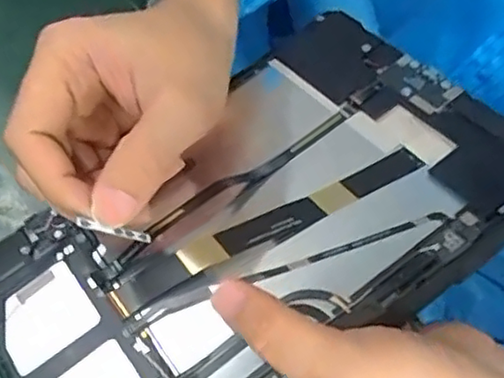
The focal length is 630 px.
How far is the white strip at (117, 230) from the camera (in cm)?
25.4
